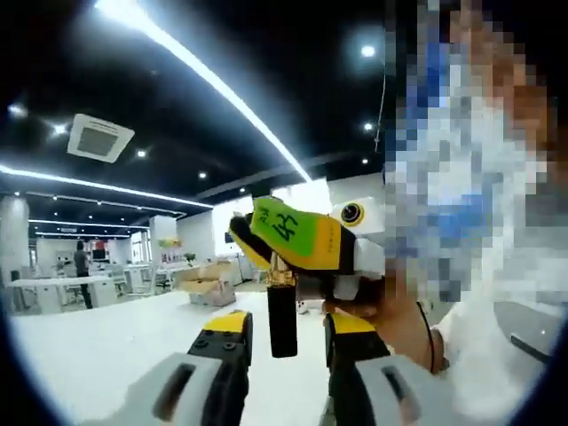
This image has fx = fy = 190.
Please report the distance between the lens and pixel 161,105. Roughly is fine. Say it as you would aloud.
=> six feet
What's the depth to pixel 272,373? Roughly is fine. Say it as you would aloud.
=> one foot
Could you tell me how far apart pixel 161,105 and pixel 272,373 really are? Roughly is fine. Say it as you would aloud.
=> nine feet
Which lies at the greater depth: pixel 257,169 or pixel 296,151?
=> pixel 257,169
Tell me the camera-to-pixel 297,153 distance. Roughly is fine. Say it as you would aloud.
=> thirteen feet
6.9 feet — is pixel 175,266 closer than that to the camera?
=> no
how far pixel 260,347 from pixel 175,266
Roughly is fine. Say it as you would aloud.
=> fifteen feet
